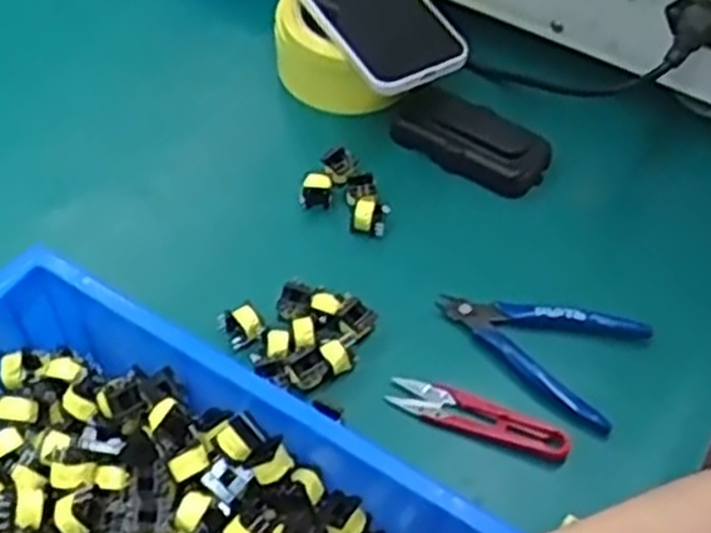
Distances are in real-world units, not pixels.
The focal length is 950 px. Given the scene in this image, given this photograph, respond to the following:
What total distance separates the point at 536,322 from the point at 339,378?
122 millimetres

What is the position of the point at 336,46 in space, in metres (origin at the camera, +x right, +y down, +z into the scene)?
(-0.012, -0.139, 0.600)

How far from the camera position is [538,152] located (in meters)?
0.610

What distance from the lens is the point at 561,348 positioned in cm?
54.7

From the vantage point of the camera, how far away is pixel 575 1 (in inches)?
23.53

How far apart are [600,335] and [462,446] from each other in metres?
0.108

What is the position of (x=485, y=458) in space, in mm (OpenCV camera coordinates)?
(71, 105, 518)

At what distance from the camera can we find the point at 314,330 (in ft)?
1.775

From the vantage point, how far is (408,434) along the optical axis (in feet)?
1.725

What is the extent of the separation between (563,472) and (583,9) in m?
0.287

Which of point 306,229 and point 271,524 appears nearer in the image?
point 271,524

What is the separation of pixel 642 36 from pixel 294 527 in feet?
1.198

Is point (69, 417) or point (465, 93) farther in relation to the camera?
point (465, 93)

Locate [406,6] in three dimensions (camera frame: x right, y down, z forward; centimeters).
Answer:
(3.4, -17.5, 63.7)

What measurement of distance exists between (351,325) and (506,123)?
0.615ft

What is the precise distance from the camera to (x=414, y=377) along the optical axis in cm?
54.2

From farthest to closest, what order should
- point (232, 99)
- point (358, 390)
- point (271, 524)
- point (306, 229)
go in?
point (232, 99)
point (306, 229)
point (358, 390)
point (271, 524)

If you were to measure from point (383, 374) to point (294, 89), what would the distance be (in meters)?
0.224

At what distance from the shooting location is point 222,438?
440 millimetres

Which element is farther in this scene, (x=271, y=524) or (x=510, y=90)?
(x=510, y=90)

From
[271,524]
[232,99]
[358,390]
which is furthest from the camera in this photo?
[232,99]

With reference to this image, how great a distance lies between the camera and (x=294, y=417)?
43.3cm

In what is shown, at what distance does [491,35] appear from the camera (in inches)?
25.83
